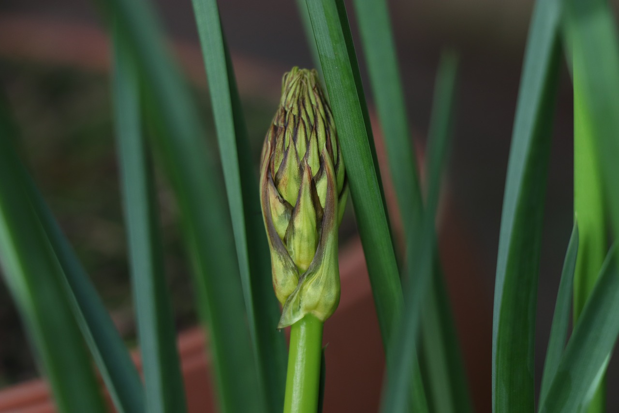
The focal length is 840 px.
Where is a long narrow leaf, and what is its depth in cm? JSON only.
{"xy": [561, 315], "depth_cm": 19.3}
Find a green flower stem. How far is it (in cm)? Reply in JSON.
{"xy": [304, 366], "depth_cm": 16.8}
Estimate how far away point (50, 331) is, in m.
0.13
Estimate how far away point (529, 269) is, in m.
0.16
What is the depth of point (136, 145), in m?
0.16
